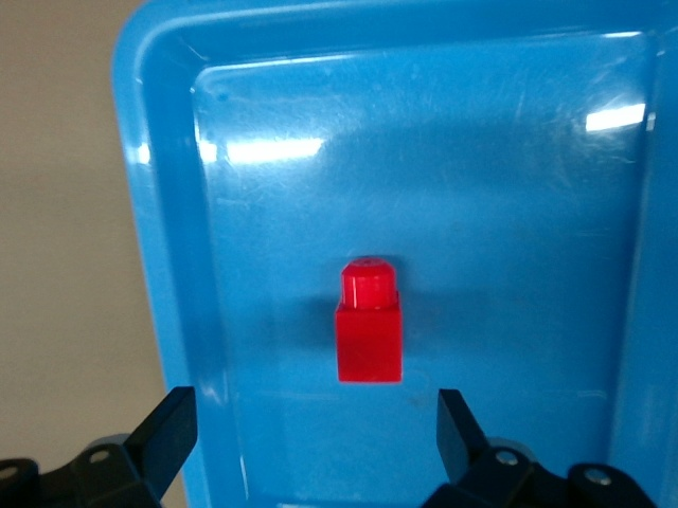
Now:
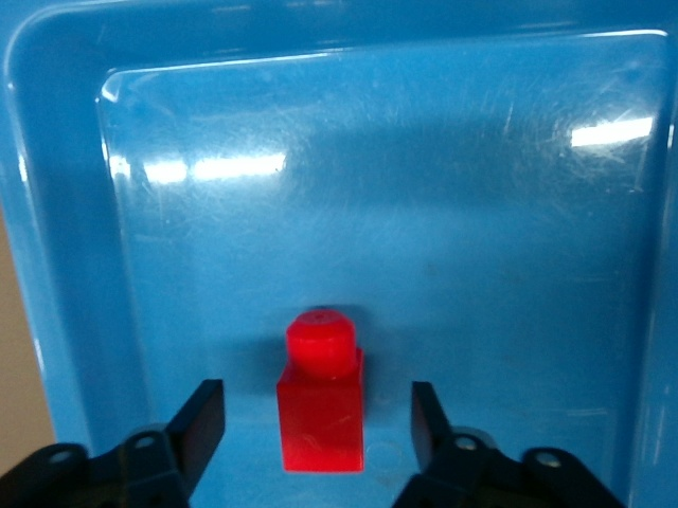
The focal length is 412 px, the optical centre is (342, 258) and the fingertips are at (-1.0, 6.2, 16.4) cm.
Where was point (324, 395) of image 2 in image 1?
[371, 321]
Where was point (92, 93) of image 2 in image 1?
[190, 85]
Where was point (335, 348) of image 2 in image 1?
[380, 284]
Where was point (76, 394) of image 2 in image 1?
[179, 340]
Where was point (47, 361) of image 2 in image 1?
[159, 311]
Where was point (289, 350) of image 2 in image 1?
[344, 286]
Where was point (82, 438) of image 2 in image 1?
[182, 376]
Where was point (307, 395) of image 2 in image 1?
[358, 320]
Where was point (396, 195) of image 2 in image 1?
[429, 166]
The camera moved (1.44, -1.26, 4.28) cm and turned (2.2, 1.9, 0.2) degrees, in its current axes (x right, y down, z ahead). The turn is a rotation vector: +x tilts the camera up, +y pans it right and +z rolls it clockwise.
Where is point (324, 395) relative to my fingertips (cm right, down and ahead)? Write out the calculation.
Same point in image 1: (371, 321)
Lens distortion: small
Corrected for the turn = (371, 321) rotated by (-2.2, -1.9, -0.2) degrees = (358, 337)
Shift in y = 337 - 395 = -58 px
Pixels from centre = 337 - 258 = 79 px
Depth = (focal length · move down - pixels from centre · move ahead) / shift = (412 · (-1.26) - 79 · 4.28) / (-58) = (-519.12 - 338.12) / (-58) = -857.24 / (-58) = 14.8 cm
Right of the camera = (x - centre x) · depth / focal length = (324 - 342) · 14.8 / 412 = -0.6 cm
Down from the camera = (y - centre y) · depth / focal length = (395 - 258) · 14.8 / 412 = 4.9 cm
Offset = (right, down, depth) - fingertips = (-0.6, 4.9, 14.8) - (-1.0, 6.2, 16.4) = (0.4, -1.3, -1.6) cm
Between the fingers? maybe
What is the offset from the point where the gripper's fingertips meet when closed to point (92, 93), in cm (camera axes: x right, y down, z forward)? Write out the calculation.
Same point in image 1: (190, 85)
Lens distortion: small
Corrected for the turn = (190, 85) rotated by (-2.2, -1.9, -0.2) degrees = (176, 102)
Shift in x = 176 - 92 = 84 px
Pixels from centre = 176 - 342 = -166 px
Depth = (focal length · move right - pixels from centre · move ahead) / shift = (412 · 1.44 - (-166) · 4.28) / 84 = (593.28 - (-710.48)) / 84 = 1303.76 / 84 = 15.5 cm
Right of the camera = (x - centre x) · depth / focal length = (92 - 342) · 15.5 / 412 = -9.4 cm
Down from the camera = (y - centre y) · depth / focal length = (93 - 258) · 15.5 / 412 = -6.2 cm
Offset = (right, down, depth) - fingertips = (-9.4, -6.2, 15.5) - (-1.0, 6.2, 16.4) = (-8.4, -12.4, -0.9) cm
Between the fingers? no
